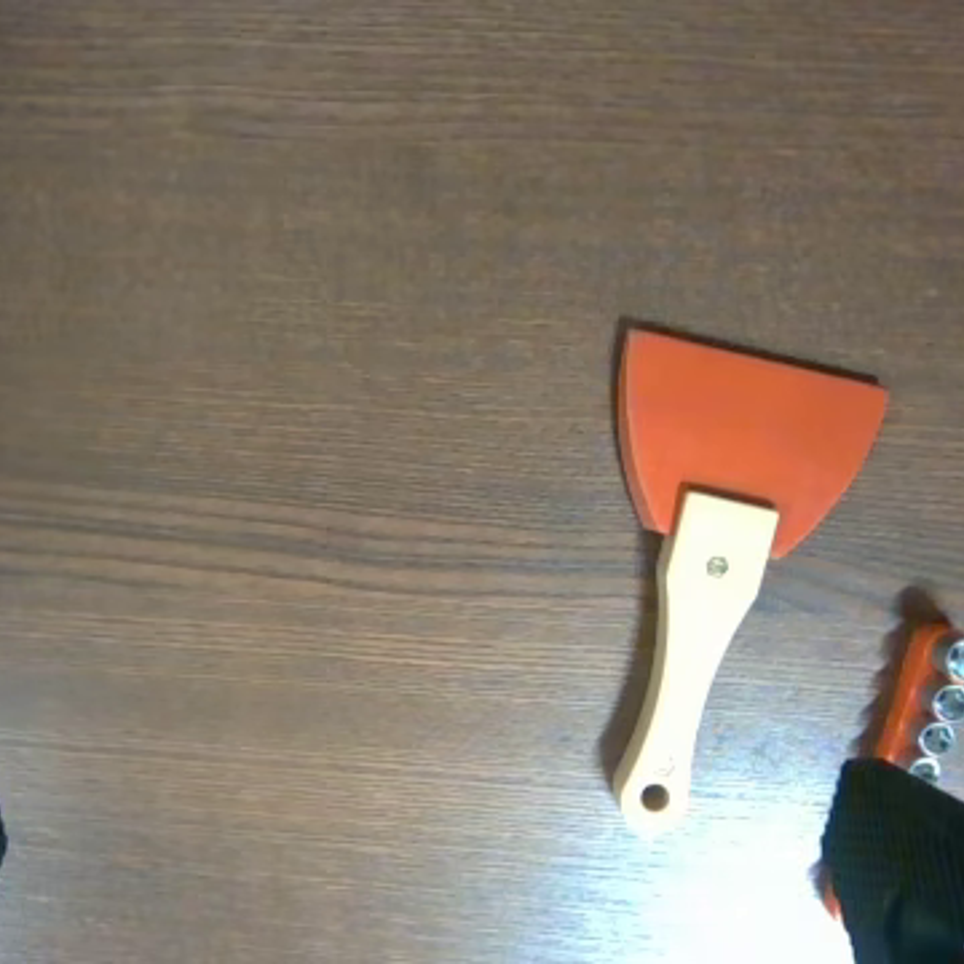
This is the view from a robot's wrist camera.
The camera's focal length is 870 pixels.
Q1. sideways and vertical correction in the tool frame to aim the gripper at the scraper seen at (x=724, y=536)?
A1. You'd move 4.5 in to the right and 3.0 in down.

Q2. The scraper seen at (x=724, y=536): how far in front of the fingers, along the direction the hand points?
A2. I'd say 8.0 in.

